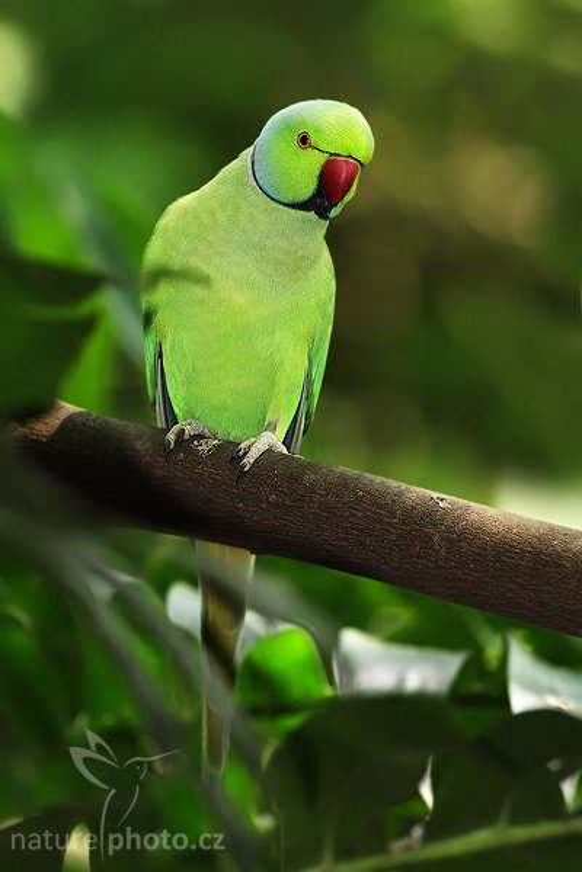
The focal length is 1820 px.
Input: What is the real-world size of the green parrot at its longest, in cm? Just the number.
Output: 36.0
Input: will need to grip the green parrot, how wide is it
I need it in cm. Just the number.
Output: 9.8
